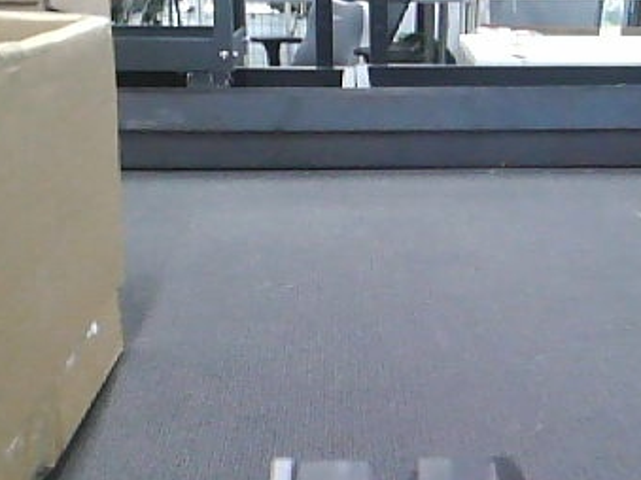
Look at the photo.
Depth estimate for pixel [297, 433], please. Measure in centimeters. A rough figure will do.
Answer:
I'd estimate 47 centimeters.
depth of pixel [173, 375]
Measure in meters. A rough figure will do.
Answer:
It's roughly 0.54 meters from the lens.
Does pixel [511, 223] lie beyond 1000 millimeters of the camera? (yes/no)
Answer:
no
